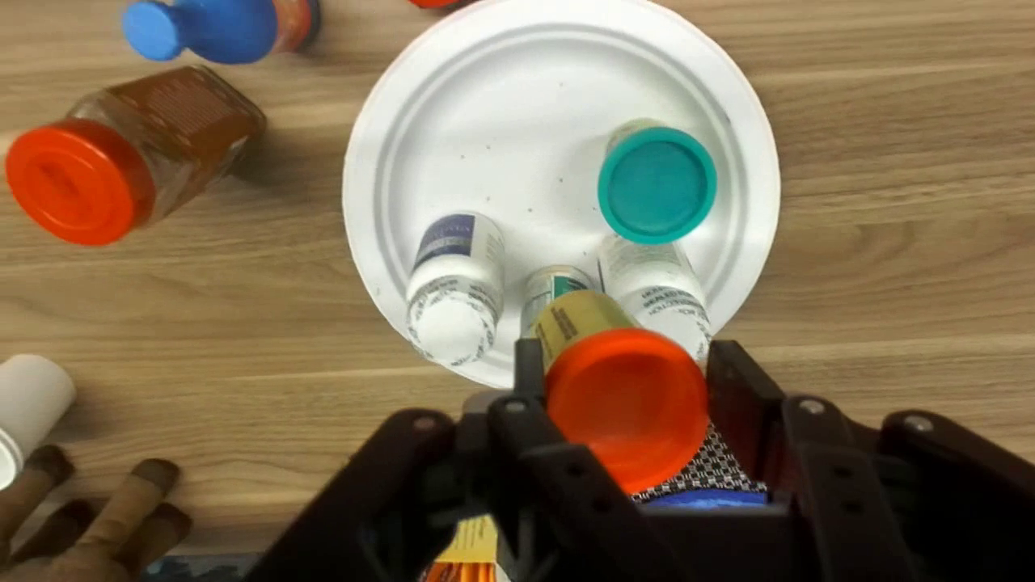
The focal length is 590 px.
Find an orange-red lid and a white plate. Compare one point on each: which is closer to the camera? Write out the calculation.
Orange-red lid: pixel (81, 183), depth ~ 20.9 cm
White plate: pixel (501, 99), depth ~ 29.1 cm
Comparison: 20.9 < 29.1
Answer: orange-red lid
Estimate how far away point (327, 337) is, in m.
0.366
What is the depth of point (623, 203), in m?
0.265
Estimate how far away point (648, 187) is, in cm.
25.9
